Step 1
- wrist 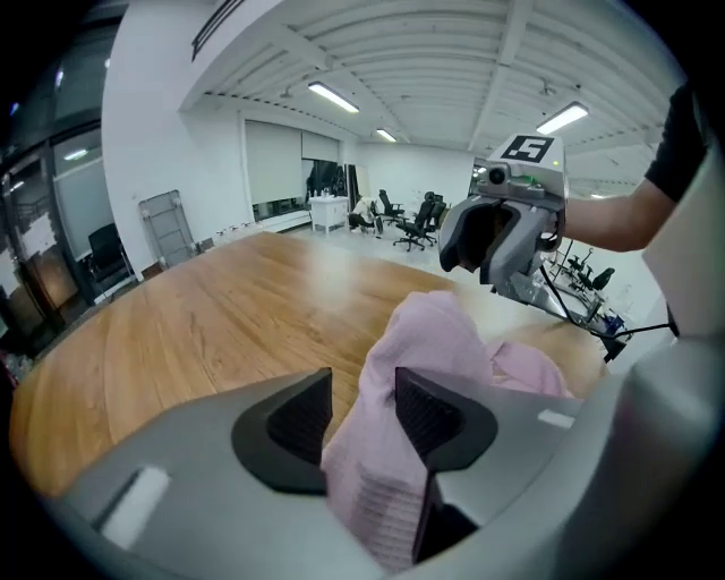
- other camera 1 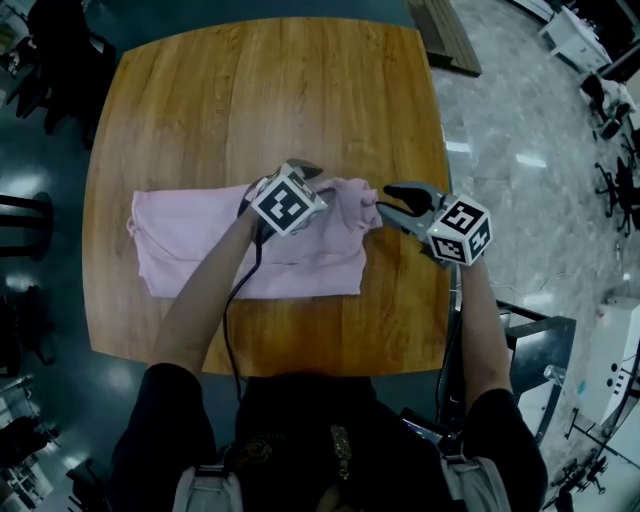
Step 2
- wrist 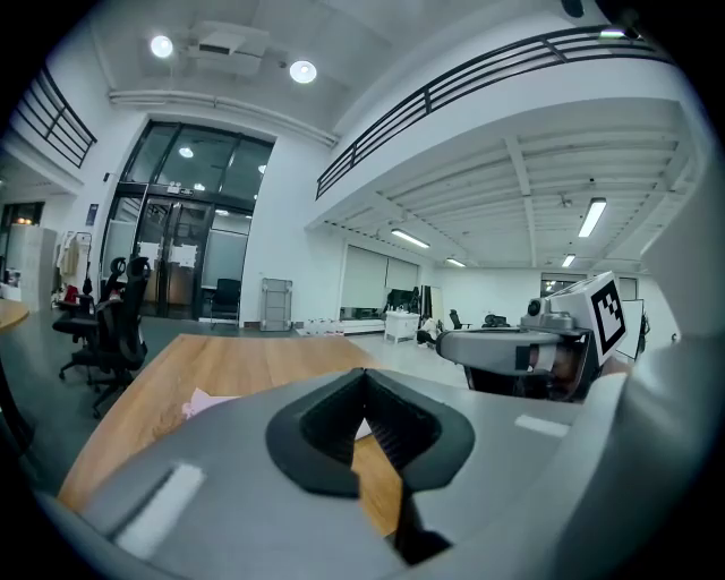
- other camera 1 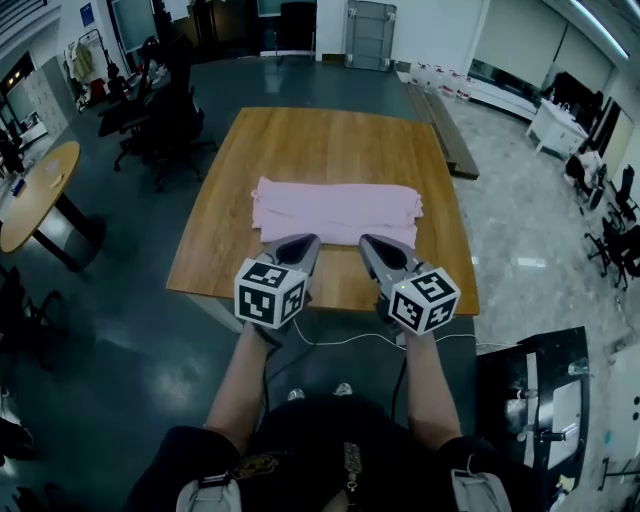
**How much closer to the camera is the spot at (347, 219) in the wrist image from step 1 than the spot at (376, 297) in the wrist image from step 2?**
3.1ft

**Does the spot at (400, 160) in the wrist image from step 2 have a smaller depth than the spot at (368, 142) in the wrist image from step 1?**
yes

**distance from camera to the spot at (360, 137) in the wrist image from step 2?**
approx. 7.8ft

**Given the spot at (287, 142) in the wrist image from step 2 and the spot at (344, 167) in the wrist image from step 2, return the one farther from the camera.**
the spot at (287, 142) in the wrist image from step 2

